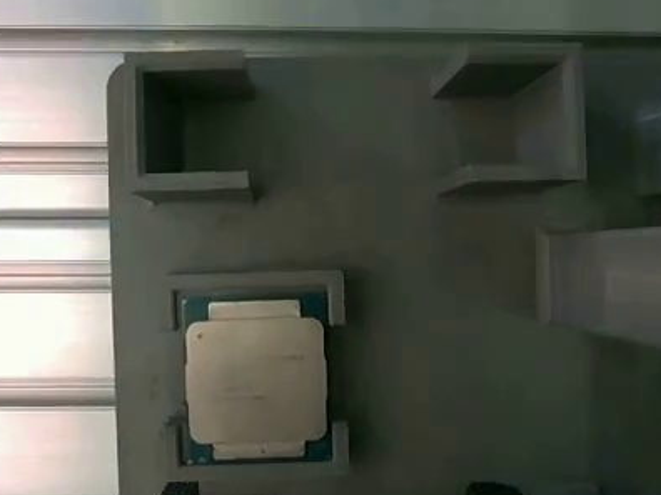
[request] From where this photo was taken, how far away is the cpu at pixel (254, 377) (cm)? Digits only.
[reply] 20.2
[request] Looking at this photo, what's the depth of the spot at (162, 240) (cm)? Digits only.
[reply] 21.3
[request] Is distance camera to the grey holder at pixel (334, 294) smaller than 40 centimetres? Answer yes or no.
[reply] yes
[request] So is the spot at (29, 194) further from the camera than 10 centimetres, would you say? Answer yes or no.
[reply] yes
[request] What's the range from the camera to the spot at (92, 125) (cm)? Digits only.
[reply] 21.8
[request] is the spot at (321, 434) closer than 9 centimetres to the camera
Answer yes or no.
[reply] no
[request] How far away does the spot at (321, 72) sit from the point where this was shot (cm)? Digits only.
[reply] 21.8
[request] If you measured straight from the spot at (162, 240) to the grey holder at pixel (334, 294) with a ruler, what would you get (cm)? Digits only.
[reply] 5.9
